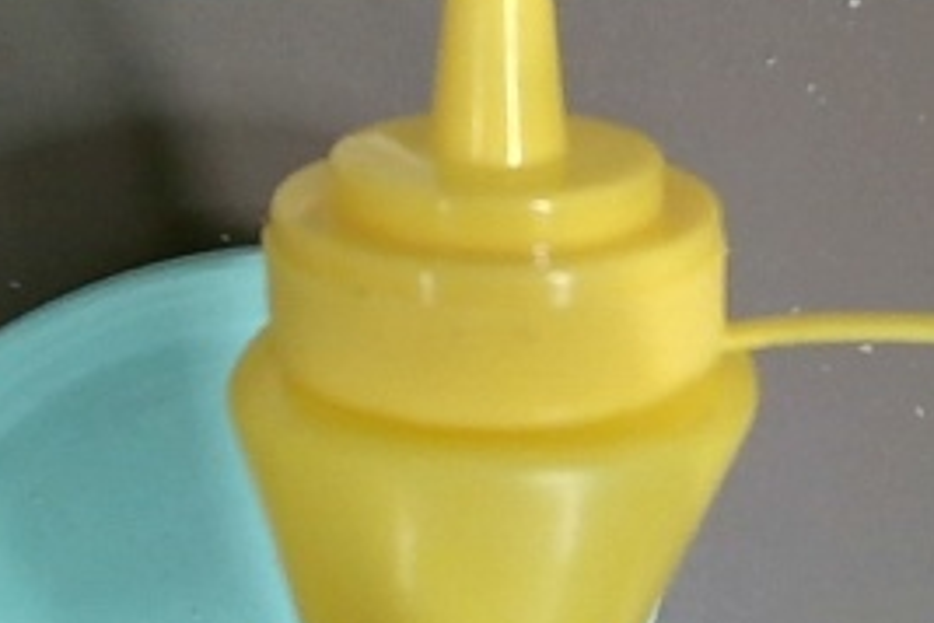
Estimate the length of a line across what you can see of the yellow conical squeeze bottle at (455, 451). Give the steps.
Physical span ~ 3.7 cm
Edge pixels: (240, 372), (686, 537)
Span in pixels = sqrt((686 - 240)**2 + (537 - 372)**2) = 476 px
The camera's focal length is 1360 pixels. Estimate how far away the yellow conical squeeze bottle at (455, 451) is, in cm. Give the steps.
Depth = focal length * physical span / span in pixels = 1360 * 3.7 / 476 = 10.6 cm
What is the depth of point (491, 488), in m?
0.10
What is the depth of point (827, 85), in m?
0.33
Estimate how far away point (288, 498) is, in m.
0.10
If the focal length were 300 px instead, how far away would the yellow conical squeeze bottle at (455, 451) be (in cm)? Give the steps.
Depth = focal length * physical span / span in pixels = 300 * 3.7 / 476 = 2.3 cm
